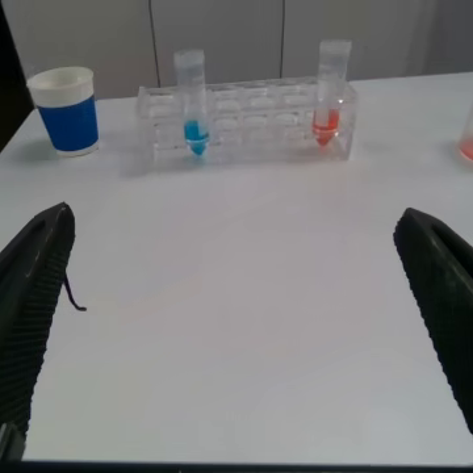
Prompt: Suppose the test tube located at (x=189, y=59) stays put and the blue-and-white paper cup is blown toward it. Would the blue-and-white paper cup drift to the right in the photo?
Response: yes

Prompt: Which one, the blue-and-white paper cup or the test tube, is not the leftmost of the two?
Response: the test tube

